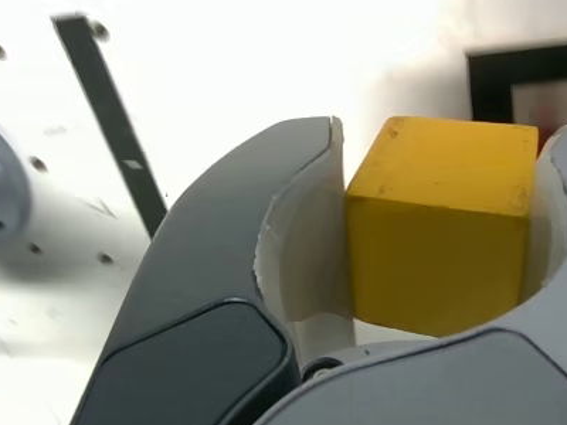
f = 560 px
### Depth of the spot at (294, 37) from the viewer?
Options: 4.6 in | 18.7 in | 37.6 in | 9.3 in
9.3 in

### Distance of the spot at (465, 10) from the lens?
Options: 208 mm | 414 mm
208 mm

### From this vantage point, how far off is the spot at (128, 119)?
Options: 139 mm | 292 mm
292 mm

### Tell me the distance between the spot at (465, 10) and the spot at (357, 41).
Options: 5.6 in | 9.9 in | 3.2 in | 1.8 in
1.8 in

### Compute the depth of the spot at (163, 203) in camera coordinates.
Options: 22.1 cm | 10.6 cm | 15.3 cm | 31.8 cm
31.8 cm

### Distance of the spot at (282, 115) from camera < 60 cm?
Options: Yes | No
Yes

